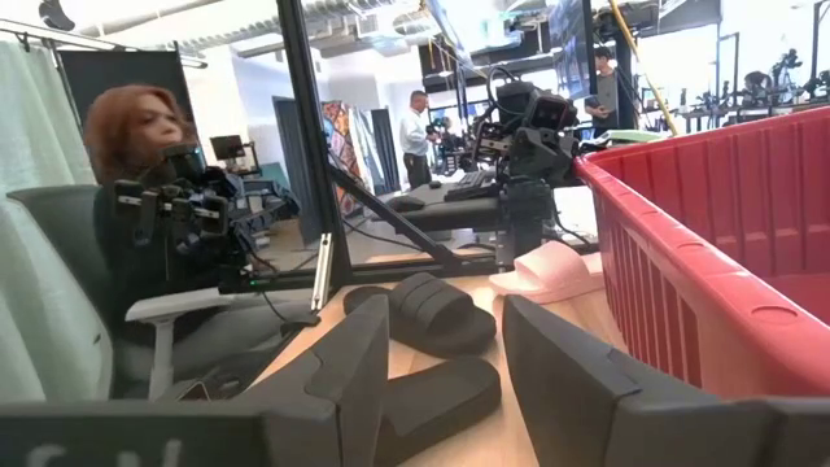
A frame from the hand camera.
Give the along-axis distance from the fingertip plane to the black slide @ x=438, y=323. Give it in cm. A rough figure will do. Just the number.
34
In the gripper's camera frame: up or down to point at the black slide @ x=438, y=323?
down
